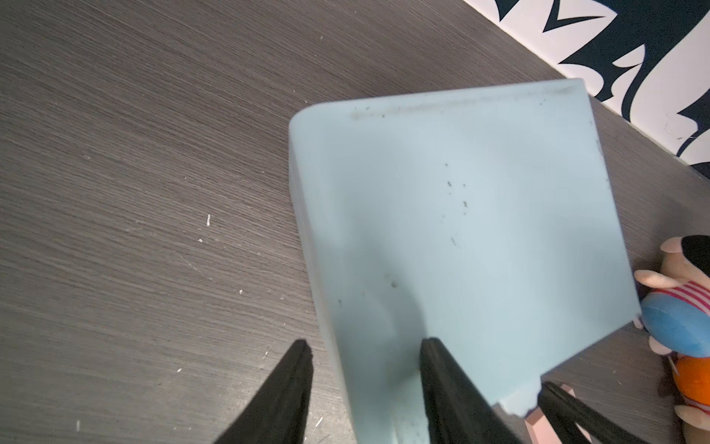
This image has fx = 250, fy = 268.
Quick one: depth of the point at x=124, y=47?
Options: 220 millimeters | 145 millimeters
220 millimeters
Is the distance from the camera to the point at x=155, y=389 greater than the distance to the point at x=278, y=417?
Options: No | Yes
Yes
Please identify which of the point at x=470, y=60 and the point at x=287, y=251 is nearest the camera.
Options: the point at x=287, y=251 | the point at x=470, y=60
the point at x=287, y=251
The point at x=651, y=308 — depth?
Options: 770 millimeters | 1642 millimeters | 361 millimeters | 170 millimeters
361 millimeters
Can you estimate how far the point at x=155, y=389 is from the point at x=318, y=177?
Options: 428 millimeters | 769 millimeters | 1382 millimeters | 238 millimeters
238 millimeters
